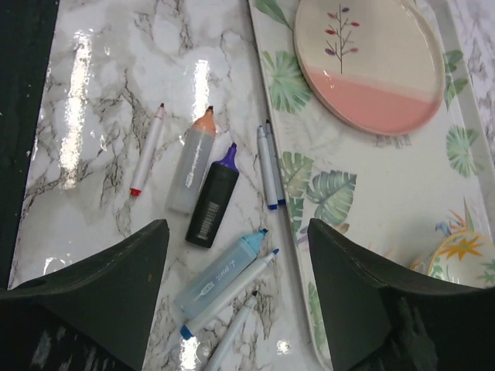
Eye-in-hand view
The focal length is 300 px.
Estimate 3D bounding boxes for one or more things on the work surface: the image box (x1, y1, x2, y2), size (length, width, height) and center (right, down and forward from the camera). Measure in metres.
1. black purple highlighter: [186, 143, 239, 248], [0.094, 0.026, 0.017], [-0.029, 0.008, 0.275] m

